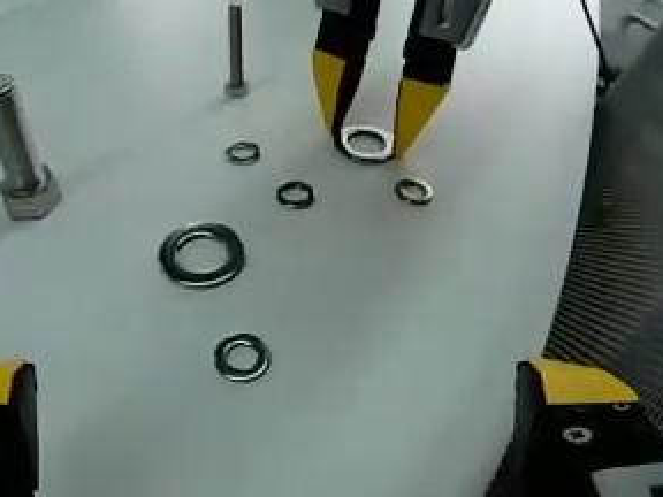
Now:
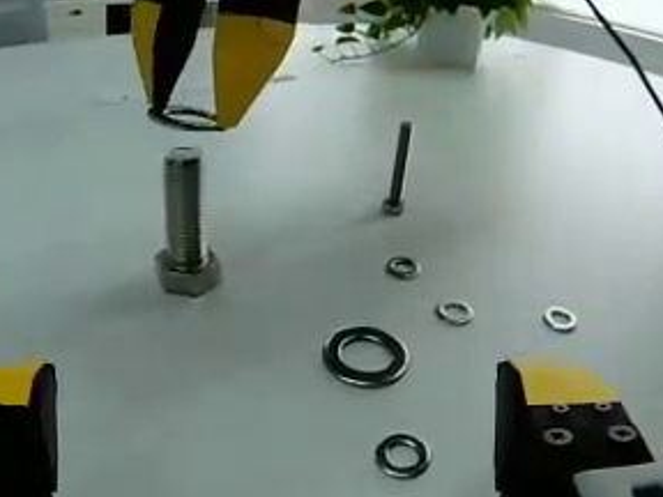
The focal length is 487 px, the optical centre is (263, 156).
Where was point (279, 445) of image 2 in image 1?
[122, 358]
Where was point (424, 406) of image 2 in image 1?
[262, 301]
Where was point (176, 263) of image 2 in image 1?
[15, 189]
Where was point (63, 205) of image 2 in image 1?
out of view
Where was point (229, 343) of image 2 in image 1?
[72, 262]
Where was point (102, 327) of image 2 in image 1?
out of view
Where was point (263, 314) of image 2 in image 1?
[104, 225]
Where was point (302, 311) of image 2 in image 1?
[141, 216]
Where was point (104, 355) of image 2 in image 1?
out of view
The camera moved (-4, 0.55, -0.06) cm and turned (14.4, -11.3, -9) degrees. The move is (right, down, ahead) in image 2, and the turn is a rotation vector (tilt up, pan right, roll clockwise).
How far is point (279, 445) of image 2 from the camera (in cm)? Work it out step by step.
Match in image 1: (122, 358)
Lens distortion: too large to triangulate
Depth ~ 14.6 cm
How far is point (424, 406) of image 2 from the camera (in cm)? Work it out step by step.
Match in image 1: (262, 301)
Lens distortion: too large to triangulate
Depth ~ 16.2 cm
